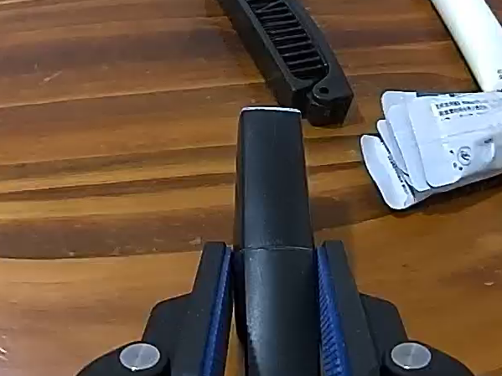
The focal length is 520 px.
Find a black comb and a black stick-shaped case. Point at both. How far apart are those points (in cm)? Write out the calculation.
Black comb: at (281, 40), depth ~ 20.7 cm
Black stick-shaped case: at (272, 229), depth ~ 11.6 cm
Difference in the image plane ~ 5.8 cm
Depth difference = 20.7 - 11.6 = 9.1 cm
Straight-line distance = sqrt(difference in the image plane**2 + depth difference**2) = sqrt(5.8**2 + 9.1**2) = 10.8 cm
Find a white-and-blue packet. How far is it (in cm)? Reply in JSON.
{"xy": [478, 141], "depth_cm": 16.8}
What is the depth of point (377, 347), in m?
0.082
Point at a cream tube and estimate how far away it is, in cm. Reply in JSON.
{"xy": [473, 23], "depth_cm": 23.0}
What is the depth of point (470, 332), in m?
0.149
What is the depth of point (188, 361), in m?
0.078
